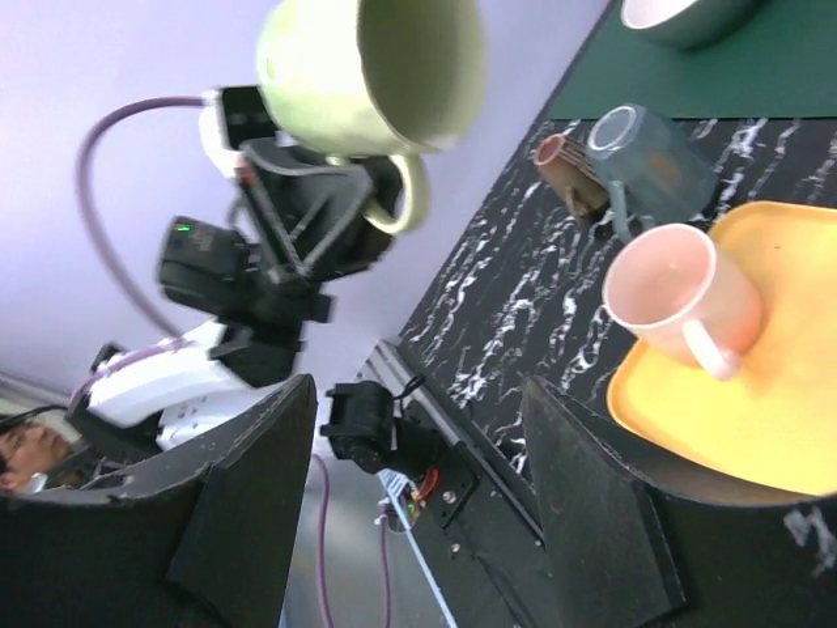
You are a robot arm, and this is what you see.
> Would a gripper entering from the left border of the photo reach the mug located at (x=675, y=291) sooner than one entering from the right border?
No
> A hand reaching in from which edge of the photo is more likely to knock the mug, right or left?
Right
